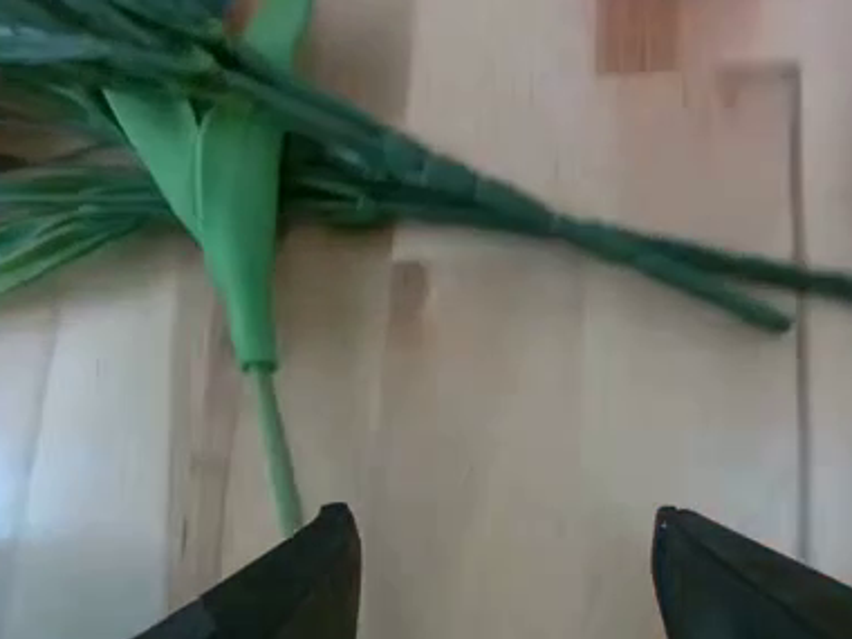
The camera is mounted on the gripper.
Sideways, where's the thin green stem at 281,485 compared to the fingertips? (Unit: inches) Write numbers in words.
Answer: Two inches left.
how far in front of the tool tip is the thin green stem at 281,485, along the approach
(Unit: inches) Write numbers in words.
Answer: Two inches.
